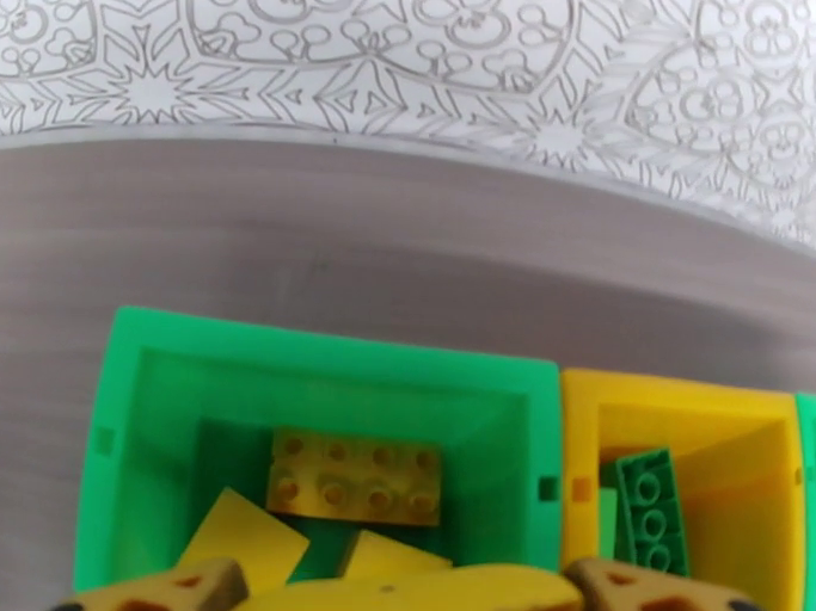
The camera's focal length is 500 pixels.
When the yellow brick at <240, 532> is moved to the yellow bin at <731, 439>, does it go right or left in the photo? Answer: right
is the yellow brick at <240, 532> down or up from the yellow bin at <731, 439> in the photo? one word answer Answer: down
